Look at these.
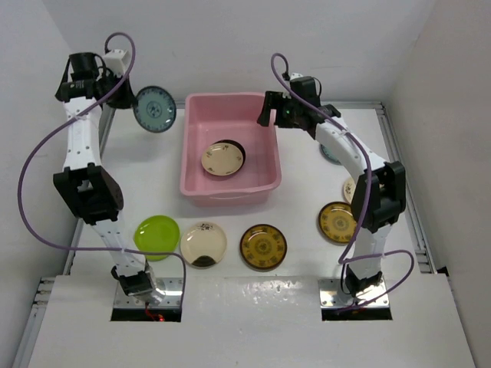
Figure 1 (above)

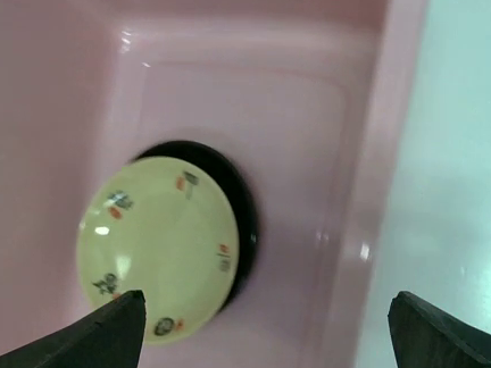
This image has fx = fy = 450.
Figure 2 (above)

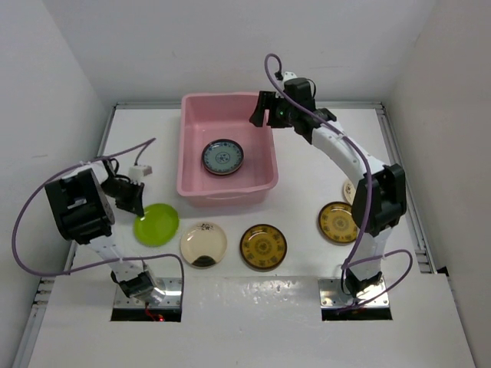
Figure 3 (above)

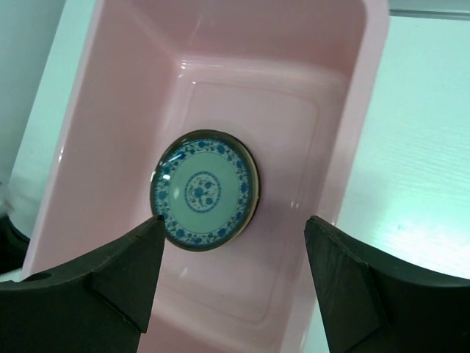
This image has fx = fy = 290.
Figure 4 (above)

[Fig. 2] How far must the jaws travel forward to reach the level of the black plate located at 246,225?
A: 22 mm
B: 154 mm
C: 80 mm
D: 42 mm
B: 154 mm
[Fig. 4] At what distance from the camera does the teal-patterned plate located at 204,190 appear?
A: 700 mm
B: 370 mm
B: 370 mm
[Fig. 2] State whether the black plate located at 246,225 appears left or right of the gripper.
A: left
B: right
A: left
